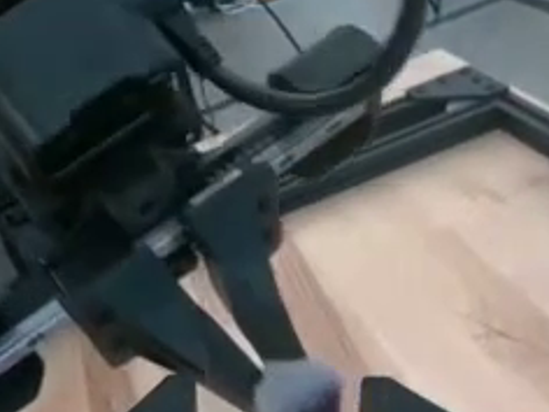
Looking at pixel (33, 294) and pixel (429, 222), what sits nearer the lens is pixel (33, 294).
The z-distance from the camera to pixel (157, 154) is twenty-two centimetres.
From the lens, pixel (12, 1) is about twenty-three centimetres away.
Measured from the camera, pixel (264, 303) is twenty-two centimetres away.
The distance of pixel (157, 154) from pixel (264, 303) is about five centimetres.
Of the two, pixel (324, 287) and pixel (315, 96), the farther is pixel (324, 287).
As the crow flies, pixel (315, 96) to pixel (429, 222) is thirty-two centimetres.
